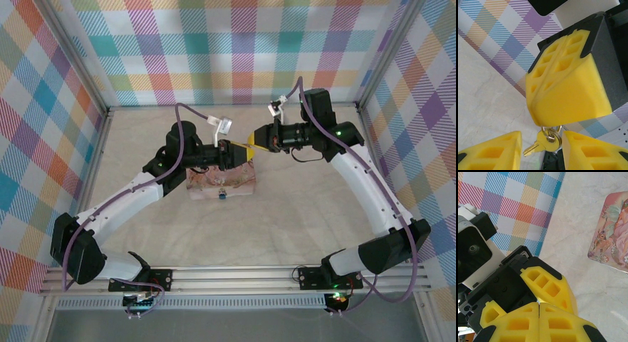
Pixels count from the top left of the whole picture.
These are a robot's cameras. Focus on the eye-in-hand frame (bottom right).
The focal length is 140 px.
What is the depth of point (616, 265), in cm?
31.9
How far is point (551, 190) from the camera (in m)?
0.759
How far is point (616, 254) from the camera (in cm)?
32.3
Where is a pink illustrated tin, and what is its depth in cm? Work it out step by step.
Pixel: (623, 236)
Edges: (619, 191), (619, 269)
Size in pixels = 269 - 191 = 78 px
Physical size ≈ 18.8 cm
Distance = focal length * physical size / size in pixels = 140 * 18.8 / 78 = 33.7 cm
